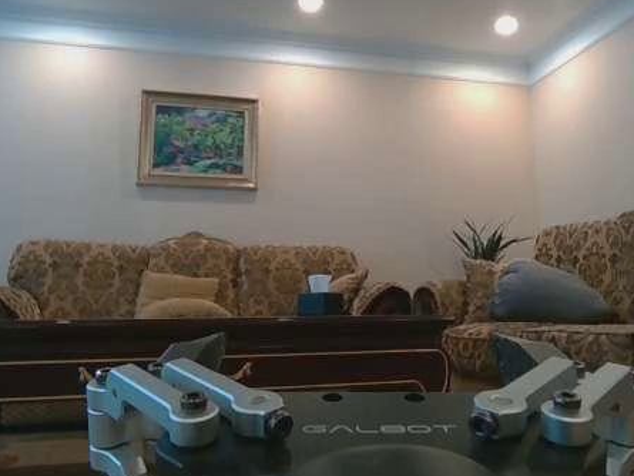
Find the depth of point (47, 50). 3.69 meters
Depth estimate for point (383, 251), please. 4.00 meters
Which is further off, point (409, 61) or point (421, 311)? Point (409, 61)
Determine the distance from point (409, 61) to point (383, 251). 1.50 meters
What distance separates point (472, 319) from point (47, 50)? 3.19 meters
